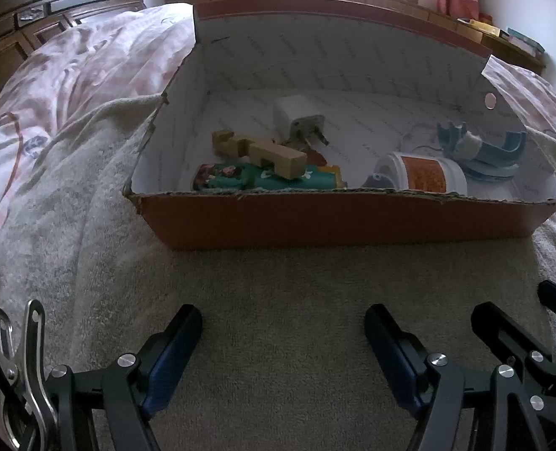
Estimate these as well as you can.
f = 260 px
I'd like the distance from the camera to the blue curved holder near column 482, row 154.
11.5 cm.

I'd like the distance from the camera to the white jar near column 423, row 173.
10.8 cm.

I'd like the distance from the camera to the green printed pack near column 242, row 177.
13.3 cm.

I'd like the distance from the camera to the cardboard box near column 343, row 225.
11.2 cm.

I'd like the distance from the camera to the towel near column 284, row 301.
12.0 cm.

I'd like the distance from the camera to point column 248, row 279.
12.6 cm.

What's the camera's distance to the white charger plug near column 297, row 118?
14.9 cm.

